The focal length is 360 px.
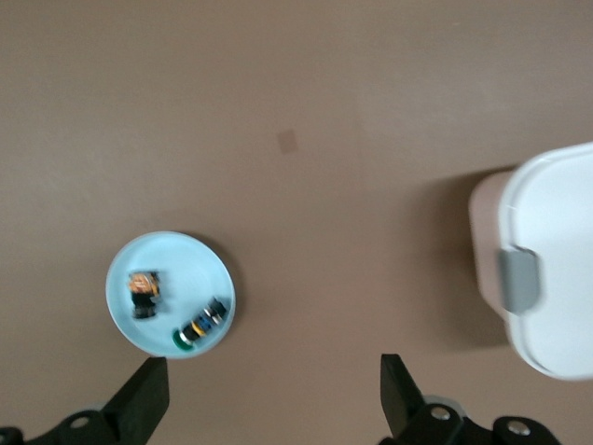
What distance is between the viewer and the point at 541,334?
35.8cm

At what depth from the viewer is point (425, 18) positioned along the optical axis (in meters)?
0.47

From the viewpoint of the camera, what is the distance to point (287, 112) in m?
0.49

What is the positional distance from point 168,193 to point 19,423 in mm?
444

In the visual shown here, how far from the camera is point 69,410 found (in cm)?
56.2

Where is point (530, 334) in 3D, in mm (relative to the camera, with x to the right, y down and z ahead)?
(237, 113, 359)

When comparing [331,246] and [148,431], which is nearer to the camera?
[148,431]

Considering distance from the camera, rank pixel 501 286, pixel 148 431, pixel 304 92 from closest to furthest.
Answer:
pixel 148 431, pixel 501 286, pixel 304 92

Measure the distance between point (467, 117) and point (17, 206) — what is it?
0.65m

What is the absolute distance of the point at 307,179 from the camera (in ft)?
1.64

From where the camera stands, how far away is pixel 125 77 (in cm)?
49.2

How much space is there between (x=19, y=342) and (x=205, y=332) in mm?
306

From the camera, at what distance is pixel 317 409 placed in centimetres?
54.4

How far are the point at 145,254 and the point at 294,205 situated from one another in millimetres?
225

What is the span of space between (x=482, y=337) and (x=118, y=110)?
60.8cm

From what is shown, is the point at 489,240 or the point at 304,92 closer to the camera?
the point at 489,240

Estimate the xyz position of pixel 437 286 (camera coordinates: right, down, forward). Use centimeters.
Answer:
(20.2, 9.2, 51.2)

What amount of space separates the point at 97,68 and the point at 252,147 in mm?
236

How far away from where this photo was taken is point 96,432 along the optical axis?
0.10 m

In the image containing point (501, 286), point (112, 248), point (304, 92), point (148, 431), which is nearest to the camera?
point (148, 431)

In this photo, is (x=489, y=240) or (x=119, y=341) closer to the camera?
(x=489, y=240)

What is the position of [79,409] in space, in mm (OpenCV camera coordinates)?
(-340, 293, 561)

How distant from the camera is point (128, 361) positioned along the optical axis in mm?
548
